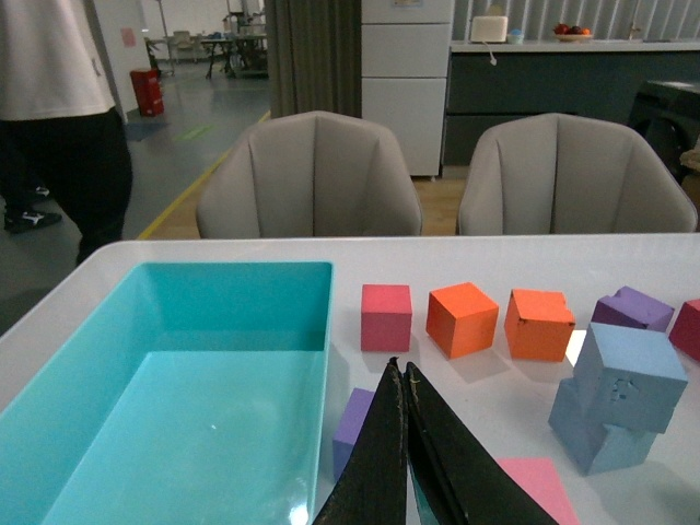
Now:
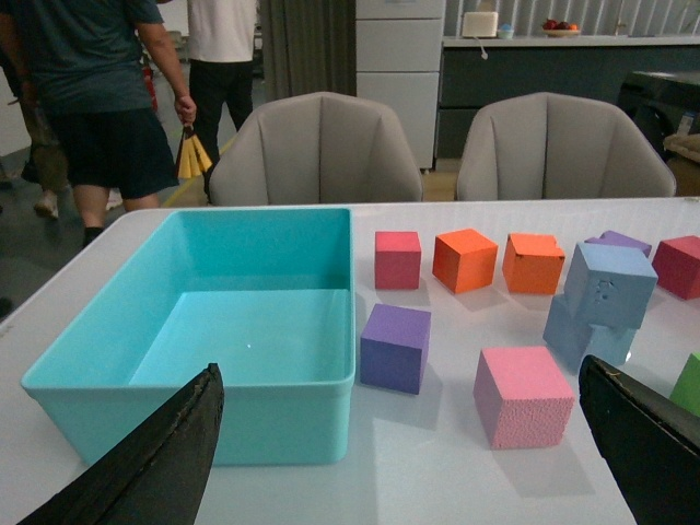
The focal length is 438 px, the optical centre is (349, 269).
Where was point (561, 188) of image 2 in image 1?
[572, 217]
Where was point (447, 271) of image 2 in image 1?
[442, 333]
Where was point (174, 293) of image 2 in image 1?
[138, 354]
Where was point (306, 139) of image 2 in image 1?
[299, 162]
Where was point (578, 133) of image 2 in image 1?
[590, 158]
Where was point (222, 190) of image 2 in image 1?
[209, 217]
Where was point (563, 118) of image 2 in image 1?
[575, 142]
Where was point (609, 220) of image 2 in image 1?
[624, 262]
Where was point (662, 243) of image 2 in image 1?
[686, 305]
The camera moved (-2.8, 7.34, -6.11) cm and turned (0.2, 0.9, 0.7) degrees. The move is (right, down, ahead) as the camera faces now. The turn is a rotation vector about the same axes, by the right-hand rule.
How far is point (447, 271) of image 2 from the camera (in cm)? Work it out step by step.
Match in image 1: (442, 333)
Lens distortion: small
Corrected for the turn = (442, 333) rotated by (-0.2, -0.9, -0.7) degrees = (436, 333)
Shift in y = 333 - 271 = 62 px
Pixels from centre = 333 - 269 = 64 px
Depth = (focal length × move down - pixels from centre × move ahead) / shift = (438 × 7.34 - 64 × (-6.11)) / 62 = (3214.92 - (-391.04)) / 62 = 3605.96 / 62 = 58.2 cm
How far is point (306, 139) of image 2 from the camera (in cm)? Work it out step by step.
Match in image 1: (299, 162)
Lens distortion: small
Corrected for the turn = (299, 162) rotated by (-0.2, -0.9, -0.7) degrees = (291, 164)
Shift in y = 164 - 139 = 25 px
Pixels from centre = 164 - 269 = -105 px
Depth = (focal length × move down - pixels from centre × move ahead) / shift = (438 × 7.34 - (-105) × (-6.11)) / 25 = (3214.92 - 641.55) / 25 = 2573.37 / 25 = 102.9 cm
